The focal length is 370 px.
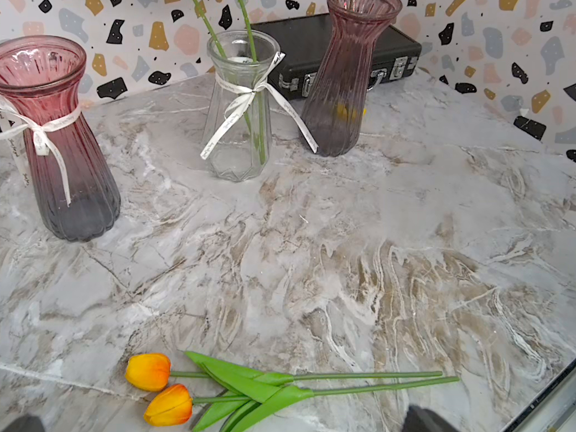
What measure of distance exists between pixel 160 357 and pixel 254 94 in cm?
31.4

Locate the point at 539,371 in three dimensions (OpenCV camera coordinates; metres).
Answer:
(0.270, 0.160, 0.460)

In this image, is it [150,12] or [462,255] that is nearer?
[462,255]

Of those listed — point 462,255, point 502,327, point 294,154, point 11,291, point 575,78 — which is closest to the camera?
point 11,291

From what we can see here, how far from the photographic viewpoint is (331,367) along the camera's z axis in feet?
1.355

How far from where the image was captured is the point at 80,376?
35.2 cm

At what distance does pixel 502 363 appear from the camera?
456 millimetres

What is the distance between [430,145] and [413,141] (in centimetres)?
2.8

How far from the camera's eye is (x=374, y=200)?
23.11 inches

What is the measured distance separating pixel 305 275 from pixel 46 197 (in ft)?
1.073

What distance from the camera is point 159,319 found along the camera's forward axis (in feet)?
1.331

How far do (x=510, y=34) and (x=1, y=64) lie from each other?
0.859 m

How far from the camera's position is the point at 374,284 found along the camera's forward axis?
0.492 m

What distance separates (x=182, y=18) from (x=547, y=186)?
67.8 cm

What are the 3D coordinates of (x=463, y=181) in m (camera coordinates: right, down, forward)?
(0.270, -0.050, 0.649)

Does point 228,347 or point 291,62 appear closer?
point 228,347

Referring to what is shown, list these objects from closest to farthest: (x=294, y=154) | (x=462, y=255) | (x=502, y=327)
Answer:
(x=502, y=327), (x=462, y=255), (x=294, y=154)

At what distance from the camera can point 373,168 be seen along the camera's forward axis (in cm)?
63.4

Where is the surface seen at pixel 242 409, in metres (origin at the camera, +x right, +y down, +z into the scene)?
(-0.047, 0.178, 0.359)

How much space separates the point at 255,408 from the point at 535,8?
2.635ft

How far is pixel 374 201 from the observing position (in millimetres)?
587

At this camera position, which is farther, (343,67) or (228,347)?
(343,67)

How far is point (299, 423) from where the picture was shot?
371mm
